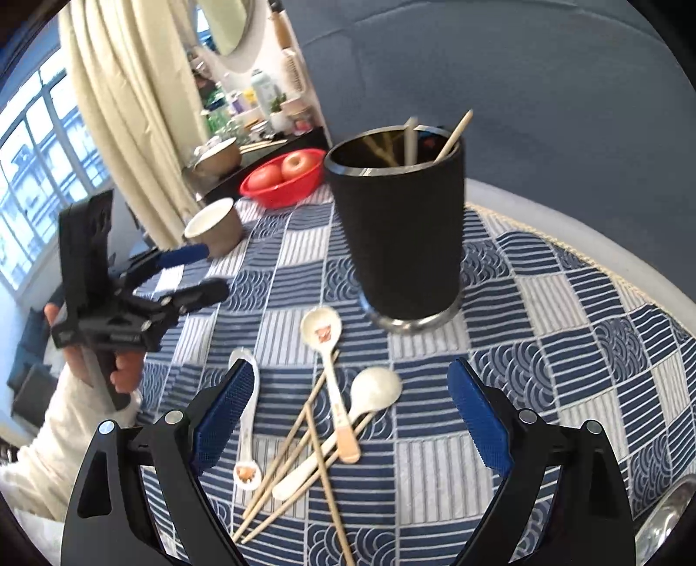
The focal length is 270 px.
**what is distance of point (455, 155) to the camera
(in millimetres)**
It's 143 millimetres away.

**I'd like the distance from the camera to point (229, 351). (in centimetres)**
29.2 centimetres, roughly.

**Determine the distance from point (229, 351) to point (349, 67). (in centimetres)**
roughly 54.1 centimetres

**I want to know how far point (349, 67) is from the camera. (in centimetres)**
Estimated at 39.5 centimetres.

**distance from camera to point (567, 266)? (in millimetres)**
It's about 244 millimetres away.

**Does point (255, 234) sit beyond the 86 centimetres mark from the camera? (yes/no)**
No.

